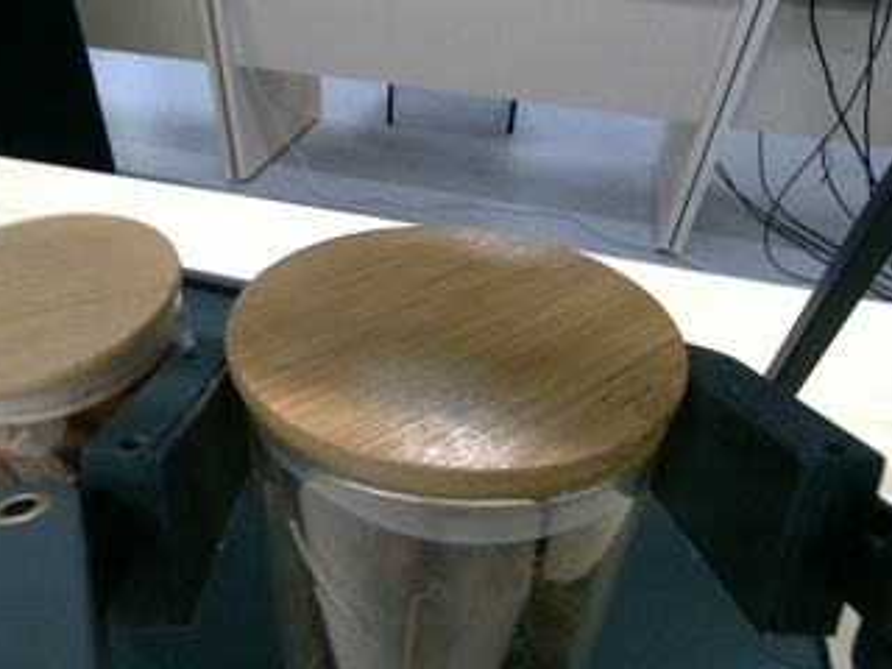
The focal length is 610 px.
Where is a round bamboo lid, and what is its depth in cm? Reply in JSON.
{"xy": [18, 327], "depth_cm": 13.2}
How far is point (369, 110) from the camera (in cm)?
218.3
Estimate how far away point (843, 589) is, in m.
0.065
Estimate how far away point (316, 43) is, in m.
1.464
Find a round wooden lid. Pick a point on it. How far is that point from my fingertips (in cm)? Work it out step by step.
Where the fingertips would meet: pixel (437, 370), depth ≈ 11.2 cm
Round wooden lid: pixel (458, 366), depth ≈ 6.8 cm
Ahead = object depth - fingertip depth = 6.8 - 11.2 = -4.4 cm
Right of the fingertips ≈ -0.1 cm
Down from the fingertips ≈ -0.3 cm
Straight-line distance = √(ahead² + right² + down²) = √((-4.4)² + (-0.1)² + (-0.3)²) = 4.4 cm
